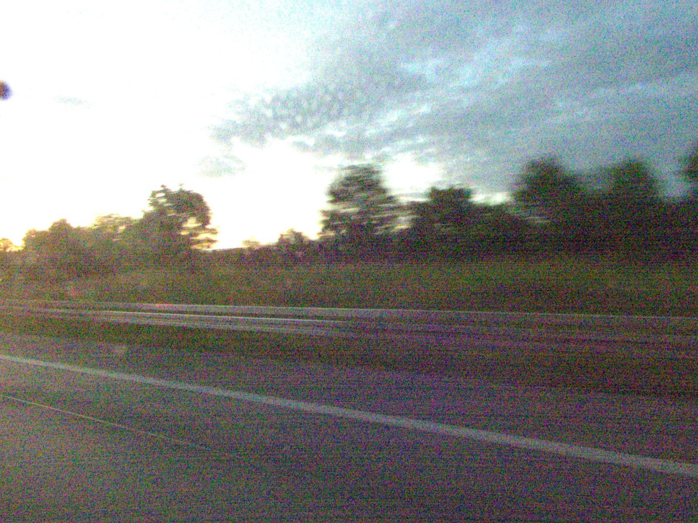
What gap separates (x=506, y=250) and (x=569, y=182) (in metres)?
7.38

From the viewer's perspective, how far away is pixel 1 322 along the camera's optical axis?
17350 millimetres

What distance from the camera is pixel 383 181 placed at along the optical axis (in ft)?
88.6

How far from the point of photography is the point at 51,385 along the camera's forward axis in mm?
7082

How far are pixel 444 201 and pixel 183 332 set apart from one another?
40290mm

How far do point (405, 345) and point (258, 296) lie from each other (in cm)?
786

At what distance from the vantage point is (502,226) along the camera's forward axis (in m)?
43.1

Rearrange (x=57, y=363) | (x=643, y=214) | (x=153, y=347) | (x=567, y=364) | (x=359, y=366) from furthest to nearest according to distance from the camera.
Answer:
(x=643, y=214)
(x=153, y=347)
(x=57, y=363)
(x=359, y=366)
(x=567, y=364)

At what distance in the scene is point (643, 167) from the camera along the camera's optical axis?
3477 cm

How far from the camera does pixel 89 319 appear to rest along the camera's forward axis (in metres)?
14.7

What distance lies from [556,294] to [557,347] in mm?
4232

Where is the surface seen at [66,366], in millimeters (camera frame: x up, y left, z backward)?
(-1870, 5249, -8781)

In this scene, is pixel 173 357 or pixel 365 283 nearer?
pixel 173 357

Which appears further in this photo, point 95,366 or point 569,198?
point 569,198

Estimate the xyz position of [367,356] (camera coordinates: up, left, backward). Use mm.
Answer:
(-1702, -343, -8716)

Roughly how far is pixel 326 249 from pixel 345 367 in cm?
5587

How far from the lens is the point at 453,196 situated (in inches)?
1925

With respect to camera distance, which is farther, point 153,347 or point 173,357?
point 153,347

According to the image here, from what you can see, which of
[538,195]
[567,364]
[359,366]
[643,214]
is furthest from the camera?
[538,195]

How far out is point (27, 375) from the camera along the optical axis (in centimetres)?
788

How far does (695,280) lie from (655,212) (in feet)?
102

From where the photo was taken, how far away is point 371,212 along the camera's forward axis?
85.9ft

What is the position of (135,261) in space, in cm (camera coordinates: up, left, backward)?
(-7, 2493, -5543)
